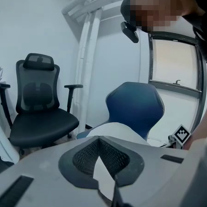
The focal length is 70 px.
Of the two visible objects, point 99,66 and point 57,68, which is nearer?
point 57,68

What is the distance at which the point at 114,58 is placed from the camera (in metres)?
0.787

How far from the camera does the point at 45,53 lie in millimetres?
584

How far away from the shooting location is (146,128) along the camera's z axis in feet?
1.539

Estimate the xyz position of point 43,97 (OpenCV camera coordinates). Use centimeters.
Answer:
(-64.2, -6.3, 59.5)

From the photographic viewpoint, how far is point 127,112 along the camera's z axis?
56.2 cm

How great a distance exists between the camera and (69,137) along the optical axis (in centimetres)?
85.2

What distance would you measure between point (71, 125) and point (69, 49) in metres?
1.126

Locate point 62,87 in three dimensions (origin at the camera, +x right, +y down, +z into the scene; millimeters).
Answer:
(-617, -241, 946)

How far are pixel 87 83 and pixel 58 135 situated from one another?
618 millimetres

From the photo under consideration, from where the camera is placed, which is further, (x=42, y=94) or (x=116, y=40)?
(x=116, y=40)

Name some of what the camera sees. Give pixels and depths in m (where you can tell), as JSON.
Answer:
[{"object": "blue chair", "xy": [135, 104], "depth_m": 0.525}, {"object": "cushion", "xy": [114, 129]}]

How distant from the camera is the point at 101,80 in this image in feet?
2.983

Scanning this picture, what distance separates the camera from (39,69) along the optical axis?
535 millimetres

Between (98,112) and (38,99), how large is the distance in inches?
30.08

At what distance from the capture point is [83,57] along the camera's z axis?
2.438 ft

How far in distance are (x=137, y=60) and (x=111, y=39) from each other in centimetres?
47.6
